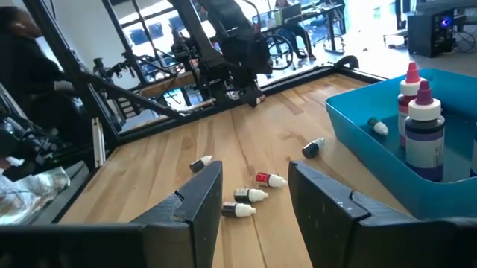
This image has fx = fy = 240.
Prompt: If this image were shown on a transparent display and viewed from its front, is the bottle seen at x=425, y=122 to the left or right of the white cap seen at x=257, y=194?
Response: Right.

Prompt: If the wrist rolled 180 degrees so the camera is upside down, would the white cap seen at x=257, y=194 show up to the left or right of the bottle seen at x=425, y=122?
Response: Right.

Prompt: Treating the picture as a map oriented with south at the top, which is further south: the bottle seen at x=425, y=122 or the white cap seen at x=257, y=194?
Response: The bottle.

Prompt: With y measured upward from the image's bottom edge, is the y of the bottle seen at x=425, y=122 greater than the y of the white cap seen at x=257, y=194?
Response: Yes.

